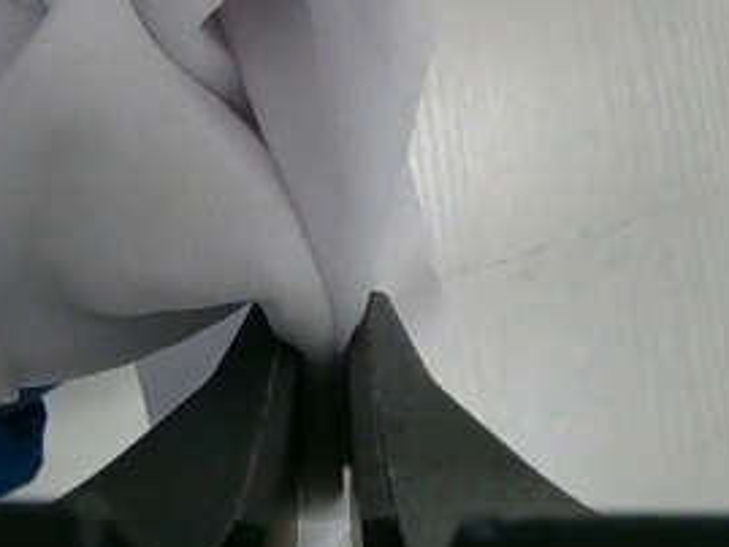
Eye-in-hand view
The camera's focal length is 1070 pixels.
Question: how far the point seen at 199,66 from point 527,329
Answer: ~23.1 centimeters

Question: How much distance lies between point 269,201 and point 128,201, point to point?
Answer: ~1.7 centimeters

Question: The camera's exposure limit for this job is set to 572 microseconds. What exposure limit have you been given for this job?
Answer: The exposure limit for this job is 572 microseconds.

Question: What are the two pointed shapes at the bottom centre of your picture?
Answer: They are the dark fingers of my gripper.

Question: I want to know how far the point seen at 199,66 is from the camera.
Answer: ~13.0 centimeters

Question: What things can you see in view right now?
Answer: I can see pale fabric, two dark gripper fingers, a light surface with a faint seam, and a bit of something blue.

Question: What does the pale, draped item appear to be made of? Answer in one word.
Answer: Fabric

